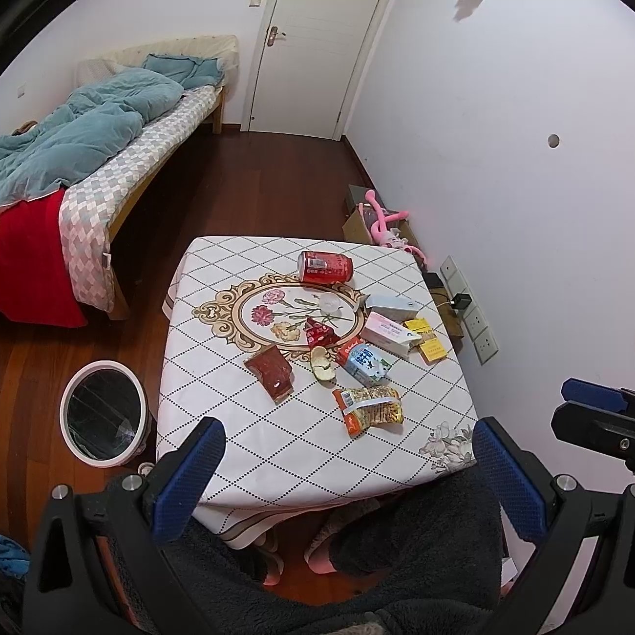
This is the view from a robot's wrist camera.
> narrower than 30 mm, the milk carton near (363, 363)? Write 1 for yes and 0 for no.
0
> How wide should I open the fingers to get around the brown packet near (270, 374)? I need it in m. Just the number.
0.057
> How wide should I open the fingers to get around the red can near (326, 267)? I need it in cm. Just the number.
6.9
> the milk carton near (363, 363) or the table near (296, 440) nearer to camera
table
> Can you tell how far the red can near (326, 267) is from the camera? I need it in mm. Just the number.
589
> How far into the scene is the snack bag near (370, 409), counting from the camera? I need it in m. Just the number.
0.463
